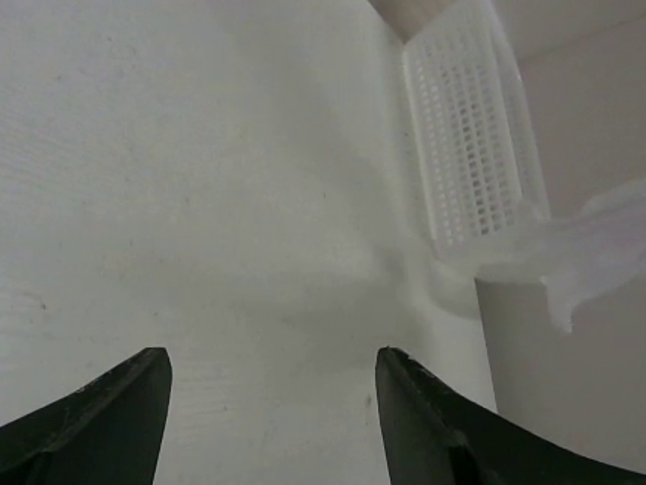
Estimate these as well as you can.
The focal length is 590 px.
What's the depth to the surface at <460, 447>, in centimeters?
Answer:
~8.1 centimeters
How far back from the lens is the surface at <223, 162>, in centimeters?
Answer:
~34.8 centimeters
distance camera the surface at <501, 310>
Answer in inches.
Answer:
~32.6 inches
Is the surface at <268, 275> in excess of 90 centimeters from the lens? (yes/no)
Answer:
No
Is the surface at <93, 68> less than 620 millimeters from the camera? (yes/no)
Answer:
Yes
